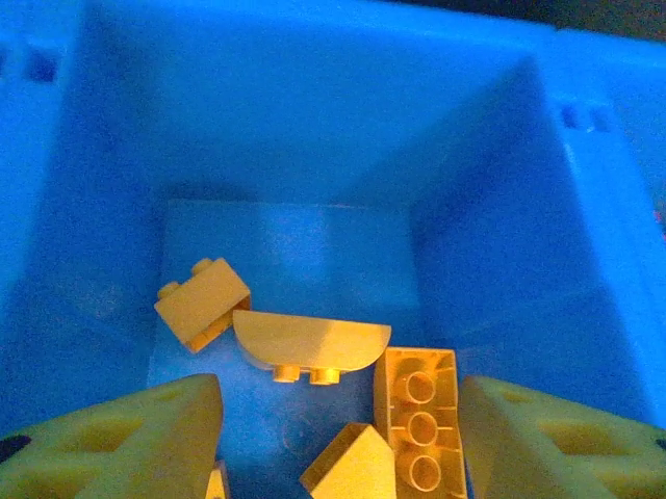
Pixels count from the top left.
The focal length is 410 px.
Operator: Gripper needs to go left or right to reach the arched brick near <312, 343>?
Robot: Hmm, left.
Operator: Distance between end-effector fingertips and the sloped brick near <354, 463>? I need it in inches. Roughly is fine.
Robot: Something like 3 in.
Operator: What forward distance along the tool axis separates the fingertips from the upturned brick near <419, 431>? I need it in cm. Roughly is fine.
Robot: Approximately 5 cm.
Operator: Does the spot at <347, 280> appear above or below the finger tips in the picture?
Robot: In the picture, the spot at <347, 280> is above the finger tips.
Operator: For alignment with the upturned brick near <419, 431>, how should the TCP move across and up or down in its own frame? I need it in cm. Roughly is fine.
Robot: The gripper should go 3 cm right and 7 cm down.
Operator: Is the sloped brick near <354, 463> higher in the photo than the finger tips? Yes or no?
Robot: No.
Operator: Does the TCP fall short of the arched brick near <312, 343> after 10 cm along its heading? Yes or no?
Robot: No.
